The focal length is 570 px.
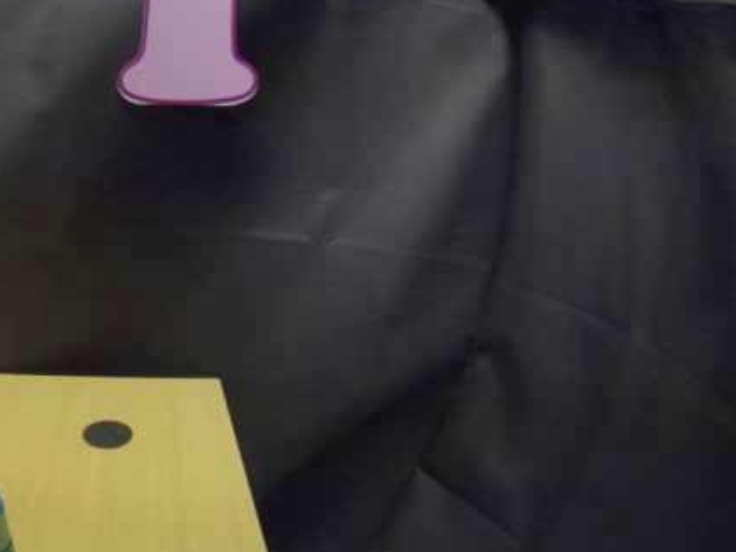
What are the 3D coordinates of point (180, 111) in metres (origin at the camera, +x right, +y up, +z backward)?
(-0.217, 0.242, -0.665)

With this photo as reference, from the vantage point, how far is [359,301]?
811mm

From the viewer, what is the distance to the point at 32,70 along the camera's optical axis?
23.22 inches

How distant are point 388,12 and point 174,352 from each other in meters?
0.63

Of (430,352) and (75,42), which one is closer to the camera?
(75,42)

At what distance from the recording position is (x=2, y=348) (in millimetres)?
661

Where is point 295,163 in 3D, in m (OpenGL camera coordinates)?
(-0.087, 0.169, -0.735)

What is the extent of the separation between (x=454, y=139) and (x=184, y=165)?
0.37m

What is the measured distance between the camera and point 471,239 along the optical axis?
0.86 m

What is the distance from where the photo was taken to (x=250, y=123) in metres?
0.70

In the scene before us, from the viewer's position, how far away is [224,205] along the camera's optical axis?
715 mm

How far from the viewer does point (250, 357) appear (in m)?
0.78

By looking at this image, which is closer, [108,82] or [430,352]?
[108,82]

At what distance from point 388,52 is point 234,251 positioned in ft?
1.26

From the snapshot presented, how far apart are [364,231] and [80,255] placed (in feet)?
1.25

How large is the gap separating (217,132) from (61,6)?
0.29 metres

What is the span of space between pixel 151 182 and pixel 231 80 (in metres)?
0.18

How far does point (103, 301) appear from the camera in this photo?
0.69m

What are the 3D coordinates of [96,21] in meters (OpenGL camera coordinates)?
(-0.305, 0.386, -0.601)

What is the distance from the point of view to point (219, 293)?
74.3 centimetres
